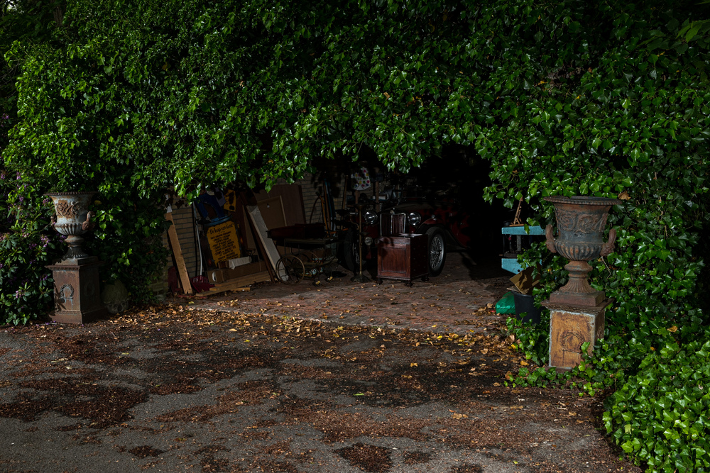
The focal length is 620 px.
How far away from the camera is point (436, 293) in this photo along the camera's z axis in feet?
30.9

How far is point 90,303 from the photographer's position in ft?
26.0

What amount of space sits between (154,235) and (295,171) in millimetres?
3029

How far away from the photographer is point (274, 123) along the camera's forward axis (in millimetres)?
6727

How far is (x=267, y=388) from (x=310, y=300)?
374 centimetres

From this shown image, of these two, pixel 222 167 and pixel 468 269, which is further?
pixel 468 269

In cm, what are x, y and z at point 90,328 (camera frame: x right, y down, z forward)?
(-321, 112, 755)

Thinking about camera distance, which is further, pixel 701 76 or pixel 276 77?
pixel 276 77

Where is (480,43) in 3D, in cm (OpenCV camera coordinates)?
(112, -173, 558)

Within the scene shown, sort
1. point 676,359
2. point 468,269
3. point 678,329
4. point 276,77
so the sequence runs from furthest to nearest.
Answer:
1. point 468,269
2. point 276,77
3. point 678,329
4. point 676,359

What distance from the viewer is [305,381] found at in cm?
550

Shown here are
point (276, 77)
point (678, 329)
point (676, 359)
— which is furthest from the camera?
point (276, 77)

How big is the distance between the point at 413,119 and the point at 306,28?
1543mm

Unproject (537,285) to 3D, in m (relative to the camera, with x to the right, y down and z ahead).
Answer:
(1.93, 0.52, 6.57)

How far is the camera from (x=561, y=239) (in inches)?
211

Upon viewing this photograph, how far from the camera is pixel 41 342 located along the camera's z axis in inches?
275

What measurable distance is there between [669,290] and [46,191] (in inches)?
289

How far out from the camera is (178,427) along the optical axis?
451 centimetres

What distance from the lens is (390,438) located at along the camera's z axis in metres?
4.23

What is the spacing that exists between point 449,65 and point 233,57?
2364mm

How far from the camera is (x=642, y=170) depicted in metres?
5.29

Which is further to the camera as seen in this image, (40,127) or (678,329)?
(40,127)

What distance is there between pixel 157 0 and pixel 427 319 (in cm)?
507
